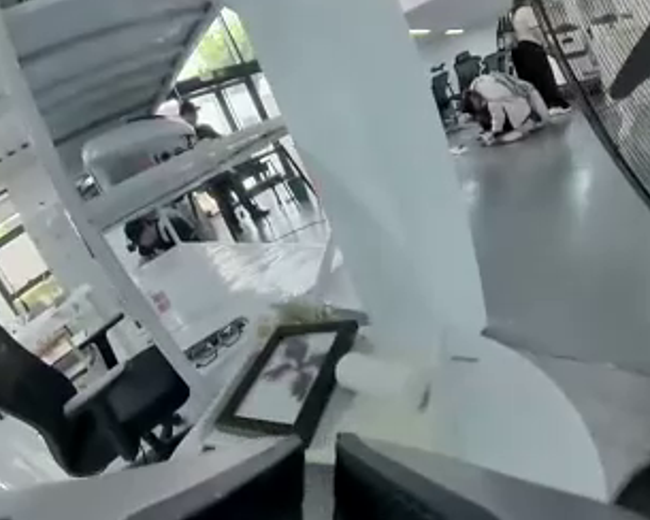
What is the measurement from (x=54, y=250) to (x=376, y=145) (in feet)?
17.09

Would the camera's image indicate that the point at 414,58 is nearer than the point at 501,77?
Yes

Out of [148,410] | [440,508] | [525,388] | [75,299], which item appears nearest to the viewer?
[440,508]

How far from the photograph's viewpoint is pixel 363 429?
23.7cm

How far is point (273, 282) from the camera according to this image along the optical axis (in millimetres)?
954

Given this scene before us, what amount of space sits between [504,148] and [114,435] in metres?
3.43

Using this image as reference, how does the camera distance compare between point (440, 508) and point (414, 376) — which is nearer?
point (440, 508)

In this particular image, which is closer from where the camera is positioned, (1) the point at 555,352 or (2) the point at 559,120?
(1) the point at 555,352

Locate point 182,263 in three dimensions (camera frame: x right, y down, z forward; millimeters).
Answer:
(-836, 13, 1793)

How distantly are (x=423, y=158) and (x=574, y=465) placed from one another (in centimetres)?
58.7

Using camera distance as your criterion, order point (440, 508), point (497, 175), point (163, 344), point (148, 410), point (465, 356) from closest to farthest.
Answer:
point (440, 508)
point (465, 356)
point (163, 344)
point (148, 410)
point (497, 175)

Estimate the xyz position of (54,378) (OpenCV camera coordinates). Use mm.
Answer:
(-1034, 437, 964)

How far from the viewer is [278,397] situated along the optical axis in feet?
0.97

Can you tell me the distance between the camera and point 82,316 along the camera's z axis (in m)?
1.82

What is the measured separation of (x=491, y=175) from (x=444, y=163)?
70.15 inches

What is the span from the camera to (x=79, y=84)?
32.19 inches

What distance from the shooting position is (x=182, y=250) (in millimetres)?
2171

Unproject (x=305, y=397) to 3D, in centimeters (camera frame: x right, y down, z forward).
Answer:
(-1.8, 12.5, 27.7)

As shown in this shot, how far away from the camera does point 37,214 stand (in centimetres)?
372.5

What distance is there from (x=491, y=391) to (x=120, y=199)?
64.0cm

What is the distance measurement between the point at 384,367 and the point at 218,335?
2.056 ft

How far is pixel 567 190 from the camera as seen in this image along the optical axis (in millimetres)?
1517

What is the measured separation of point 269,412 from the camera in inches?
11.14
